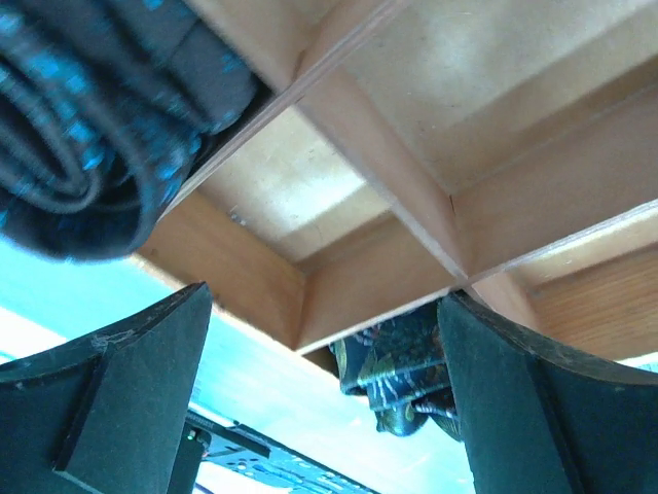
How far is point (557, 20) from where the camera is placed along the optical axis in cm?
11.3

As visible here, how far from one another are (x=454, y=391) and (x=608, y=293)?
0.098 meters

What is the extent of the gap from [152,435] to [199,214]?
8.7cm

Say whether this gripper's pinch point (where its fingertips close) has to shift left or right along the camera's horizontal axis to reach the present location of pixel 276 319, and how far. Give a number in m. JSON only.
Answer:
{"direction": "left", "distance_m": 0.020}

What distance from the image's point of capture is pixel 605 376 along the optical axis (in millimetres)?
69

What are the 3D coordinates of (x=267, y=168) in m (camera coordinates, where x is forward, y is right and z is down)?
(0.155, -0.024, -0.031)

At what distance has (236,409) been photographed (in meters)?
0.352

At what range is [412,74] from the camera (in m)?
0.127

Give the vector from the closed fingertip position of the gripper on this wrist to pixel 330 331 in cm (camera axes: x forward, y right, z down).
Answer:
(0.9, 0.3, 1.6)

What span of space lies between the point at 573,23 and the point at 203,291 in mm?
142

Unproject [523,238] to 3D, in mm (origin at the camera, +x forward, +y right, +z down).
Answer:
(123, 60, -3)

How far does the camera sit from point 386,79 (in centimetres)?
12.8

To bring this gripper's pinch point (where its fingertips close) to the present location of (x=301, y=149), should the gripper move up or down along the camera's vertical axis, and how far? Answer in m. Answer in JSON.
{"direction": "up", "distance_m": 0.053}

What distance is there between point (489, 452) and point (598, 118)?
0.109m

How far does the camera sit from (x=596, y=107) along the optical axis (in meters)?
0.129

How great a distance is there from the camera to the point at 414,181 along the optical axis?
13.4 cm

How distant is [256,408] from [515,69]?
0.319 meters

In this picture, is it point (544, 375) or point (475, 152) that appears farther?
point (475, 152)

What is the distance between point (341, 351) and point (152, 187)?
3.75 inches

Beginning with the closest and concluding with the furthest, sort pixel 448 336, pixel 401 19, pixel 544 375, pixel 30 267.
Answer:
pixel 544 375 → pixel 401 19 → pixel 448 336 → pixel 30 267

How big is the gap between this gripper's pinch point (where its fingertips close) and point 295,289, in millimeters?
39

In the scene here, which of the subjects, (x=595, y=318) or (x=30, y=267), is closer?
(x=595, y=318)

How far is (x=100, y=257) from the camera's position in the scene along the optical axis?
0.410 ft

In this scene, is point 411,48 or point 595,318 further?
point 595,318

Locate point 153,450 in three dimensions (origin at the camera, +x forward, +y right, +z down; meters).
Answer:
(0.103, -0.045, 0.052)

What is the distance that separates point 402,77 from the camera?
12.7cm

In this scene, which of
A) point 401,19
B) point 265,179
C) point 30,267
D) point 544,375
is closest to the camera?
point 544,375
